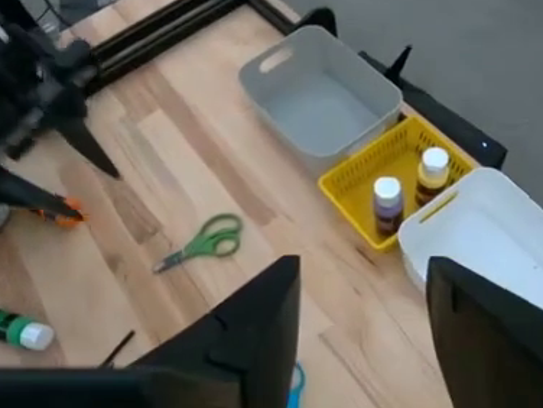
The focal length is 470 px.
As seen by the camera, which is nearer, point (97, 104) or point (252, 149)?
point (252, 149)

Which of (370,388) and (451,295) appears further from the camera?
(370,388)

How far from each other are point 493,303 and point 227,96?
67.2 centimetres

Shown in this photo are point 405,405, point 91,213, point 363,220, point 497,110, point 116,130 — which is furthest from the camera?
point 497,110

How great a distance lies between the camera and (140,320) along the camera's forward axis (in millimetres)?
568

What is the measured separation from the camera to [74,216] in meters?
0.389

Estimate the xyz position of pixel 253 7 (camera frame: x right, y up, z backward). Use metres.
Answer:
(-0.029, 0.334, -0.799)

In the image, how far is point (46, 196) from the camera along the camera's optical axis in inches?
14.61

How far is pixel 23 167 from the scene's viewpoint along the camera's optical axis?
724mm

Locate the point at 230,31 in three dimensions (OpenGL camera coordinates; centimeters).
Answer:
(-6.7, 28.8, -78.5)

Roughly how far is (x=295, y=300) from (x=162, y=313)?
506 mm

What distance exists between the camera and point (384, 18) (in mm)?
1951

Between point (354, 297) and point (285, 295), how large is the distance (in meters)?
0.464

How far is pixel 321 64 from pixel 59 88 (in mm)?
400

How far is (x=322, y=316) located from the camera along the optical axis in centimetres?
52.6

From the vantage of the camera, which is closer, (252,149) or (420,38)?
(252,149)

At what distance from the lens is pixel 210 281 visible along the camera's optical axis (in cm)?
57.5

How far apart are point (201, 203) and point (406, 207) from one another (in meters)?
0.266

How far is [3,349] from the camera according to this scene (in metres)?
0.585

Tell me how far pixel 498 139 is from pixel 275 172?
124.2 cm

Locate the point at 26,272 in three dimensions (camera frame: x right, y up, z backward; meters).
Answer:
(-0.309, -0.087, -0.632)

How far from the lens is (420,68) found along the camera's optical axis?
5.848 ft

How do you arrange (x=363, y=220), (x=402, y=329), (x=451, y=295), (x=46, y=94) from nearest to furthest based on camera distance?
(x=451, y=295)
(x=46, y=94)
(x=402, y=329)
(x=363, y=220)
